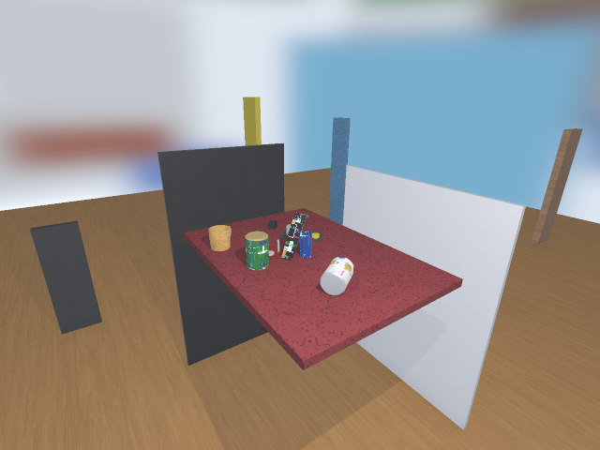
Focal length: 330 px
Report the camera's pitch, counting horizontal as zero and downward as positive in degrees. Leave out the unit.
21
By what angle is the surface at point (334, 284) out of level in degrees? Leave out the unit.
90
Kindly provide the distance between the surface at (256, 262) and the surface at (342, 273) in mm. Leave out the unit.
287
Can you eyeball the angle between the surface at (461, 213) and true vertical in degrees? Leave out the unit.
0
